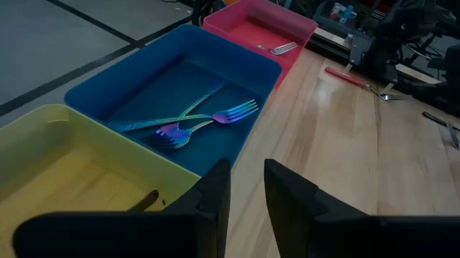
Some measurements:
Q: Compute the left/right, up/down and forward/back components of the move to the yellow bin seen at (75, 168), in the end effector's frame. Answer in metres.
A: Left: 0.18 metres, down: 0.07 metres, forward: 0.12 metres
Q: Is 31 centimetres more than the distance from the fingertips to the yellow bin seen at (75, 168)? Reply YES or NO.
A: YES
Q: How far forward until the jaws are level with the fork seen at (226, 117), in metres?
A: 0.24 metres
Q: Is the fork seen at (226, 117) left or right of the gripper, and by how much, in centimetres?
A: Left: 2 centimetres
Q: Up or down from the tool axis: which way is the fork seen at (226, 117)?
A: Down
